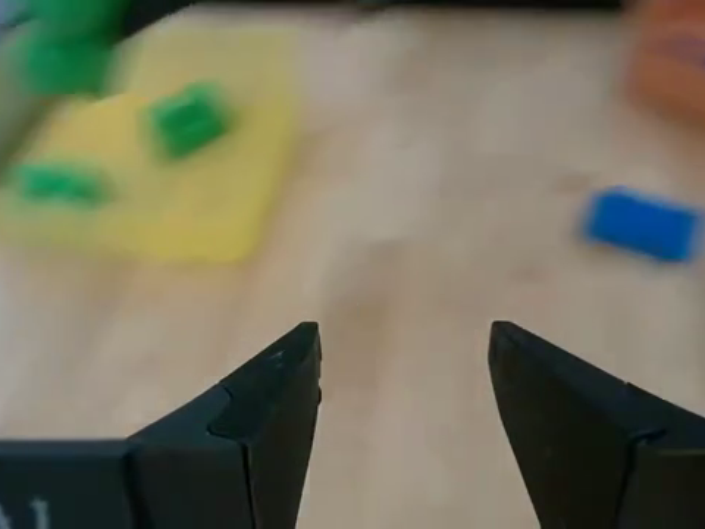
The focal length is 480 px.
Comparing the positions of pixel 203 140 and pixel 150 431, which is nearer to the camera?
pixel 150 431

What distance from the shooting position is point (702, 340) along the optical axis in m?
0.27

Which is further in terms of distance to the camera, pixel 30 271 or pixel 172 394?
pixel 30 271

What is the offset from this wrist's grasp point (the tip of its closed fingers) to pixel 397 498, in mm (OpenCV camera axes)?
(12, 103, 138)

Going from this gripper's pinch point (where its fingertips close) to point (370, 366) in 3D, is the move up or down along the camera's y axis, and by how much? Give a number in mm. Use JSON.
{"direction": "down", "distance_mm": 41}

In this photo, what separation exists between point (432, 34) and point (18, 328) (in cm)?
41.9

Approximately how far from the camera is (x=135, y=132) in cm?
41.6

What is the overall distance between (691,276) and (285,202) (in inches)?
10.92

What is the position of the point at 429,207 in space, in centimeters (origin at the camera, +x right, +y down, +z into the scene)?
(5.6, -4.1, 34.4)

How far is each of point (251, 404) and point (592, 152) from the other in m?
0.36

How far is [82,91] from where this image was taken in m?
0.21

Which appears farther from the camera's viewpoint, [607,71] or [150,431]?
[607,71]

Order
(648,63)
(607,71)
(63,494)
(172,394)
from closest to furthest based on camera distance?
(63,494) → (172,394) → (648,63) → (607,71)

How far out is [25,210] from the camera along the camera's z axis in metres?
0.31

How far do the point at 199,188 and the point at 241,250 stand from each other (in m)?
0.08

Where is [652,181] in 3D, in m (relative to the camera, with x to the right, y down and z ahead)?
(0.215, -0.059, 0.335)

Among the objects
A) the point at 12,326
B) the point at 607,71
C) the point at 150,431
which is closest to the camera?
the point at 150,431

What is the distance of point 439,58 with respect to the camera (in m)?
0.43

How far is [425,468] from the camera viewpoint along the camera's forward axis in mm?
254

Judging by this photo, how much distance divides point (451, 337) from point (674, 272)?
0.15 meters

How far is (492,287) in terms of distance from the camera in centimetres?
30.5

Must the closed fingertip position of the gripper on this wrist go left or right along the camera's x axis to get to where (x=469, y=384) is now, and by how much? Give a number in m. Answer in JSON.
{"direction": "right", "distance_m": 0.056}

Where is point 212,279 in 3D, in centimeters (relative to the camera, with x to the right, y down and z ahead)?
(-9.7, 1.1, 33.2)

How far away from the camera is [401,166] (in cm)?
36.7

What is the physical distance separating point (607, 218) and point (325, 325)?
0.19 meters

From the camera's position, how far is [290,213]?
35.4 cm

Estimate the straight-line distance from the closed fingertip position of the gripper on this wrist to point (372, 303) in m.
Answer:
0.20
